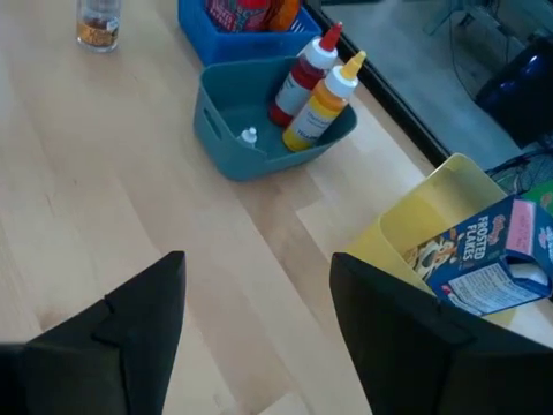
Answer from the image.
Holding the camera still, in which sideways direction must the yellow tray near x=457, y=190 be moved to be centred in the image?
left
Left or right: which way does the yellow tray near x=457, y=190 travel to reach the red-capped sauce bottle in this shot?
left
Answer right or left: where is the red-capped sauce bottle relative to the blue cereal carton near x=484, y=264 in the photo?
left
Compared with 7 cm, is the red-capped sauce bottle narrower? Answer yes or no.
yes
